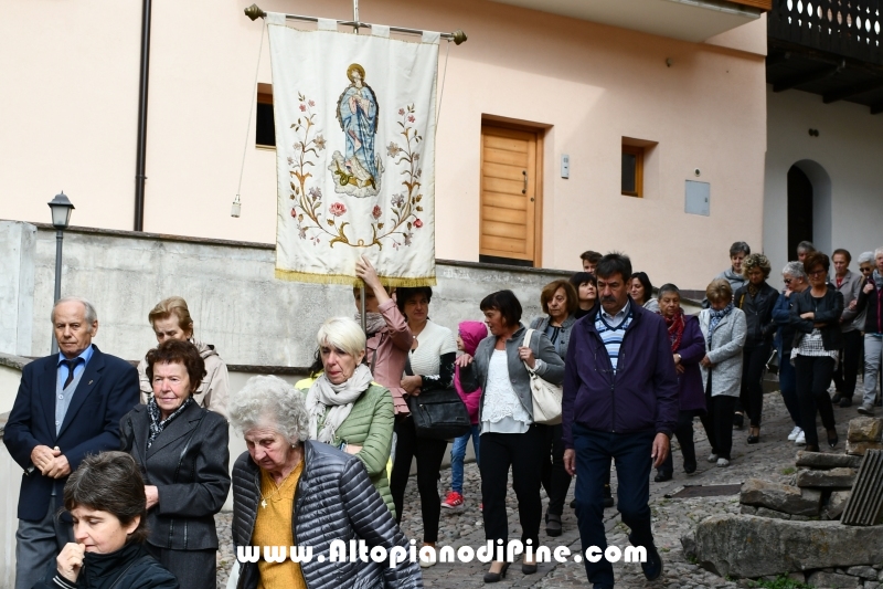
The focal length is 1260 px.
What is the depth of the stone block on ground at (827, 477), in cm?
823.4
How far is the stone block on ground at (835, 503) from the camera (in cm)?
818.0
